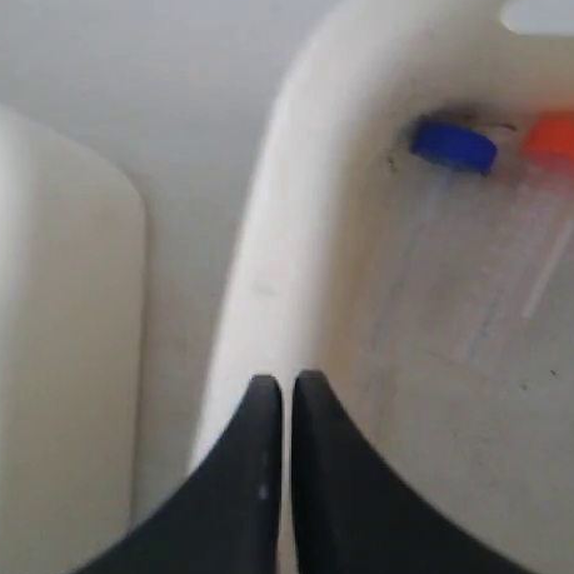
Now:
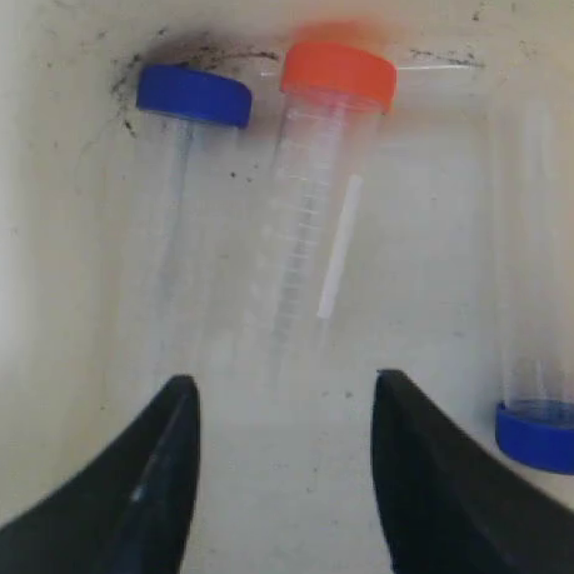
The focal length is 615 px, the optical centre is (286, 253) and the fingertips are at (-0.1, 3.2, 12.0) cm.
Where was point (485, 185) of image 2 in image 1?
out of view
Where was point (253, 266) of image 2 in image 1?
[476, 273]
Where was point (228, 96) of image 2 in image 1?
[483, 152]
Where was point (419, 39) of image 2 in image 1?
out of view
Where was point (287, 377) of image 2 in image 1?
[479, 363]
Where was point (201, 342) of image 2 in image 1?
[423, 324]
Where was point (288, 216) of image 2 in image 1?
[513, 241]
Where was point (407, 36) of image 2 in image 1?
out of view
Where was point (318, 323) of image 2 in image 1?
[516, 325]
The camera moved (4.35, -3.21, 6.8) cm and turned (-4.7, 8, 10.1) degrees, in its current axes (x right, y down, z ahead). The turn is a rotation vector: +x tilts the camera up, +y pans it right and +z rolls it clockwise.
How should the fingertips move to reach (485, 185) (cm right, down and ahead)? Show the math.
In image 1: out of view, so can't triangulate
Depth by eye ≈ 20.1 cm
Right of the camera = (x - centre x) × depth / focal length = (485 - 286) × 20.1 / 615 = 6.5 cm
Down from the camera = (y - centre y) × depth / focal length = (185 - 253) × 20.1 / 615 = -2.2 cm
Offset = (right, down, depth) - fingertips = (6.5, -2.2, 20.1) - (-0.1, 3.2, 12.0) = (6.6, -5.4, 8.1) cm
Between the fingers? no
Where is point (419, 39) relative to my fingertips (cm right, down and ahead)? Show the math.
In image 1: out of view, so can't triangulate
Depth by eye ≈ 19.4 cm
Right of the camera = (x - centre x) × depth / focal length = (419 - 286) × 19.4 / 615 = 4.2 cm
Down from the camera = (y - centre y) × depth / focal length = (39 - 253) × 19.4 / 615 = -6.8 cm
Offset = (right, down, depth) - fingertips = (4.2, -6.8, 19.4) - (-0.1, 3.2, 12.0) = (4.3, -10.0, 7.4) cm
Between the fingers? no
